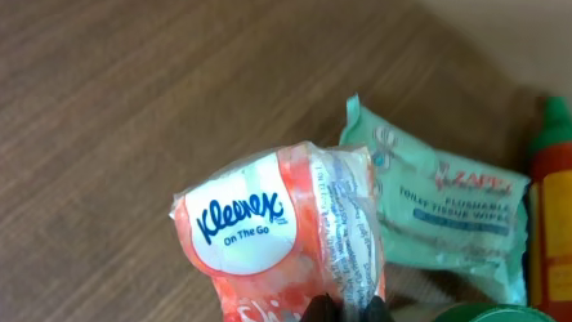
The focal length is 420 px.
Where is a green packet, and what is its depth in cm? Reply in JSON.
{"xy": [451, 206], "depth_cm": 22.4}
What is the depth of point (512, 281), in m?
0.220
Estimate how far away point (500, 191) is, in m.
0.231
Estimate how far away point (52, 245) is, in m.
0.186
